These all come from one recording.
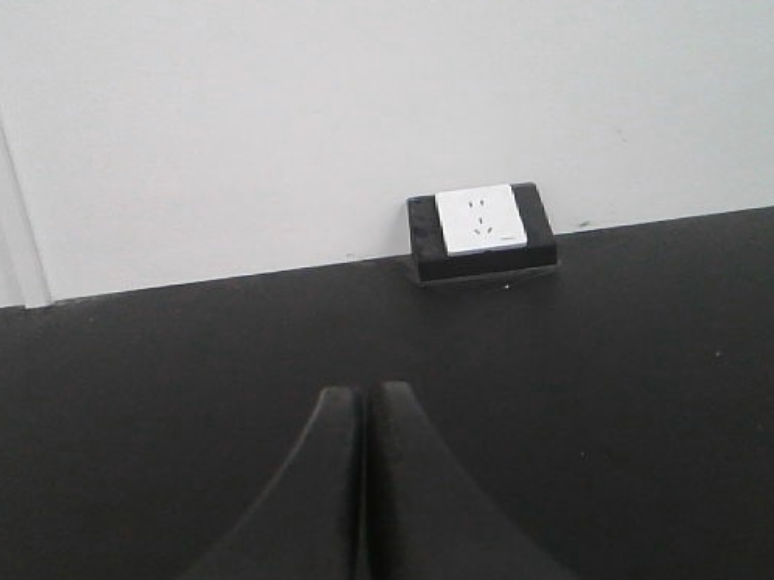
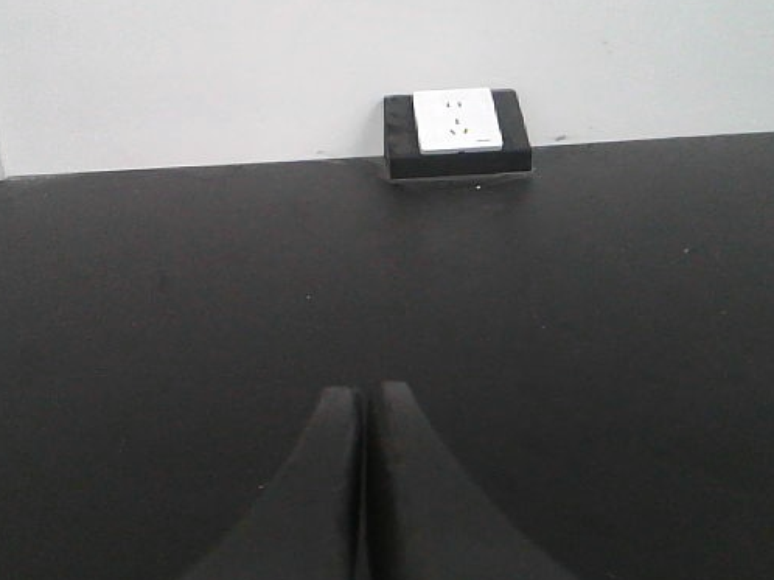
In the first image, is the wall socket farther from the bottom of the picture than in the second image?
no

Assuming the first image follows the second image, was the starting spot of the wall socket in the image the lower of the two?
no

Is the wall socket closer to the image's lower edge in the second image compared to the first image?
no

